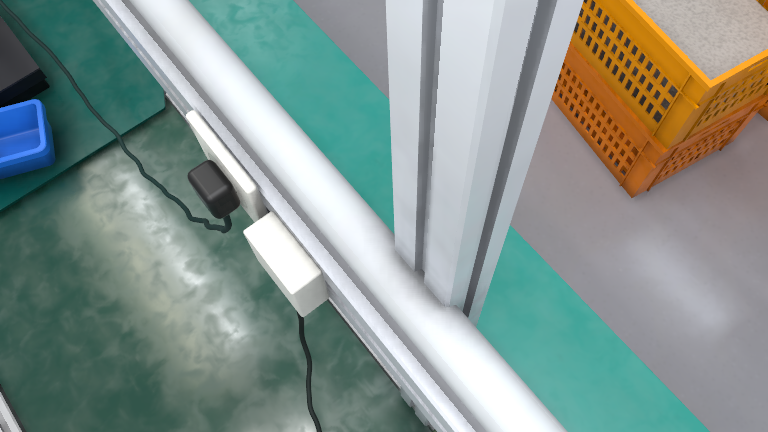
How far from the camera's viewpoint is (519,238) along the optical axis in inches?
37.25

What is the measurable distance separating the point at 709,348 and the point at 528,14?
1.65 metres

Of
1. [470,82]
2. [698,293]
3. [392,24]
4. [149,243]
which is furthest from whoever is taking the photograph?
[698,293]

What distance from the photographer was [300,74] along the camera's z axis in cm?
107.2

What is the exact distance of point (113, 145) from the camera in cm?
103.2

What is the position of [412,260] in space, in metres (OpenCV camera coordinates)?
(0.017, 0.026, 0.405)

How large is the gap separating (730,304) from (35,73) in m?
1.55

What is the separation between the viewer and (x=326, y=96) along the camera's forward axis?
1053mm

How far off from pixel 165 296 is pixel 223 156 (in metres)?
0.50

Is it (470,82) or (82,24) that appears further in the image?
(82,24)

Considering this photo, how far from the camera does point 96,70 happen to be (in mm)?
1079

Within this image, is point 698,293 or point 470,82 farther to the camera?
point 698,293

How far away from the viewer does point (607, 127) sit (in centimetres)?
173.5

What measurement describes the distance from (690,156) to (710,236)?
0.680 ft

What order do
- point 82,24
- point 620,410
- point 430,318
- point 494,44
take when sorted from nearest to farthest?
point 494,44 < point 430,318 < point 620,410 < point 82,24

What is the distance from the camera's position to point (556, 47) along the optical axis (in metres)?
0.22

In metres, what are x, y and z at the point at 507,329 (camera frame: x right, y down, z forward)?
(0.159, 0.146, 0.893)

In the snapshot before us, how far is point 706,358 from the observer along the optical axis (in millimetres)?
1615

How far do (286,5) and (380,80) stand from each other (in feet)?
2.81

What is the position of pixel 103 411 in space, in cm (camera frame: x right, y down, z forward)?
(-35.1, 24.5, 86.8)

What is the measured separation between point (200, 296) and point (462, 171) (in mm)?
732

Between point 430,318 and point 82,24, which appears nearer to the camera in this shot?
point 430,318

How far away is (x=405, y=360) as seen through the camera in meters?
0.43
